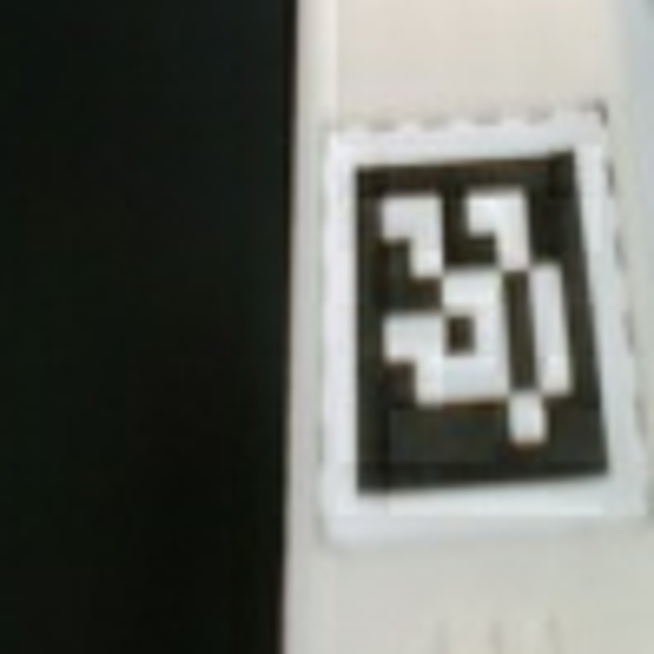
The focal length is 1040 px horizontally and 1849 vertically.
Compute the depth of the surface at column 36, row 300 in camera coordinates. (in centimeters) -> 18.4 cm.
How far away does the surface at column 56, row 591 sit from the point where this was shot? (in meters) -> 0.165 m.
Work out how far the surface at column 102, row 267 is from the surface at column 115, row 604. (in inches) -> 1.5 in.
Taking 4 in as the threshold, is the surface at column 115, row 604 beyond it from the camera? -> Yes.
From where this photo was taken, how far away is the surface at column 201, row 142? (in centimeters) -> 19.5 cm.
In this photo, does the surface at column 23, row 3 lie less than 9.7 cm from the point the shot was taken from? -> No.
